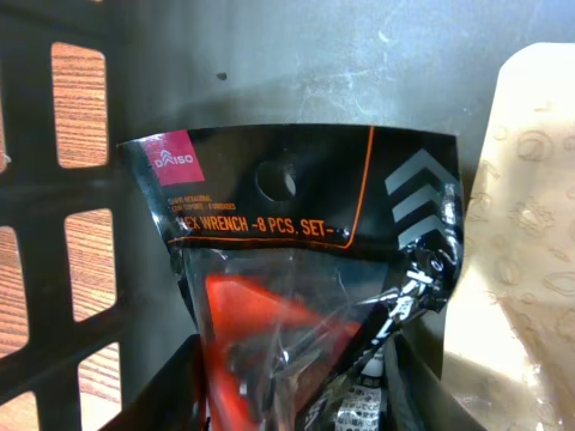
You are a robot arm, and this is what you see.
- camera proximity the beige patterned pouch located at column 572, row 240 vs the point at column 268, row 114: The beige patterned pouch located at column 572, row 240
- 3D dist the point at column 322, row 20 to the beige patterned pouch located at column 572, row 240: 2.8 inches
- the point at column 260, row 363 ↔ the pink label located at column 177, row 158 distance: 1.8 inches
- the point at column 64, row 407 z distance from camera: 3.6 inches
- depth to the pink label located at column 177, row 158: 3.3 inches
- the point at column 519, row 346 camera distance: 3.2 inches
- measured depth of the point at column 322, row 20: 3.5 inches
